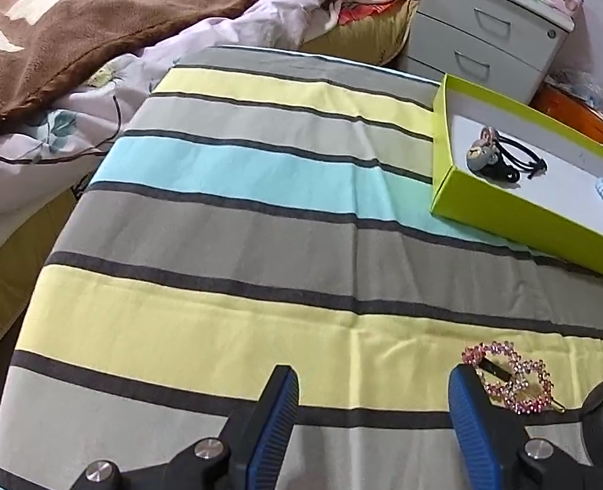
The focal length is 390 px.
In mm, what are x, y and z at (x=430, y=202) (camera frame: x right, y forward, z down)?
(77, 225, -27)

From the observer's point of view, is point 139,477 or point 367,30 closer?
point 139,477

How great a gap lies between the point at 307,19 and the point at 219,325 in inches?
25.14

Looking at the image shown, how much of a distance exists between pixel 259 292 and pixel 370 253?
0.060m

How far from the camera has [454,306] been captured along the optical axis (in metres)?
0.177

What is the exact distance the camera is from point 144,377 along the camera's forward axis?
0.137 metres

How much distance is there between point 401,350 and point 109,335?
0.126m

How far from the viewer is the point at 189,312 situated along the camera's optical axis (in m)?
0.158

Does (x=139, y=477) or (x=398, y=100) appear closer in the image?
(x=139, y=477)

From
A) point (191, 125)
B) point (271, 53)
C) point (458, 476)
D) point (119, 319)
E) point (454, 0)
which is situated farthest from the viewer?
point (454, 0)

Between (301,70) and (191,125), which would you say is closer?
(191,125)

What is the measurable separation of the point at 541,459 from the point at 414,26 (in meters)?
1.103

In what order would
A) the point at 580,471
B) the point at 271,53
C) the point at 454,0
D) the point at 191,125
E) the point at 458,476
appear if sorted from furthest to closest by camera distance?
the point at 454,0 > the point at 271,53 > the point at 191,125 > the point at 458,476 > the point at 580,471

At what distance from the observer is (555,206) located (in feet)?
0.805

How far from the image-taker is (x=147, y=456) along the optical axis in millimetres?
118

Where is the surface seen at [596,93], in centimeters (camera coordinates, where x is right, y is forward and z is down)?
(97.0, 96.4, -55.4)

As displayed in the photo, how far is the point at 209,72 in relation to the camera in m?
0.294

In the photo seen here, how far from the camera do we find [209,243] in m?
0.183

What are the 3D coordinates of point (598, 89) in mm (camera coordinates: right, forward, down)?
(988, 968, -578)

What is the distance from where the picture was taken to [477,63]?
34.73 inches

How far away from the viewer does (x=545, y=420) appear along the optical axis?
14.2 cm

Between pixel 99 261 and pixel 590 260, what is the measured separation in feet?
0.944

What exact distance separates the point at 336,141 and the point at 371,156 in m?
0.026
